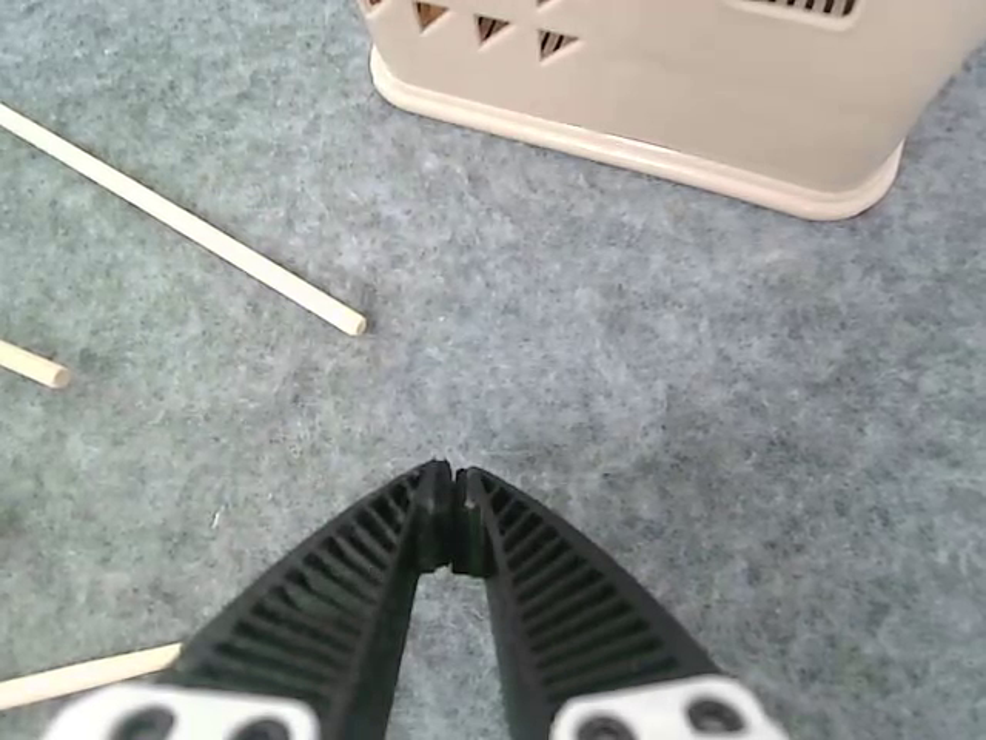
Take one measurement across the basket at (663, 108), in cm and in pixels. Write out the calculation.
True span ≈ 12.8 cm
Opposite edges: (404, 110), (923, 110)
Apparent span = 923 - 404 = 519 px
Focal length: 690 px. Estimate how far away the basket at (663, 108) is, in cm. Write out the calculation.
Depth = focal length · true span / apparent span = 690 · 12.8 / 519 = 17.0 cm
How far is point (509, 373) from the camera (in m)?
0.170
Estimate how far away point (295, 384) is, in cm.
17.4
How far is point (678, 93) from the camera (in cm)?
15.8
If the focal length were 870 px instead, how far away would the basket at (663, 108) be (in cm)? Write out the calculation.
Depth = focal length · true span / apparent span = 870 · 12.8 / 519 = 21.5 cm
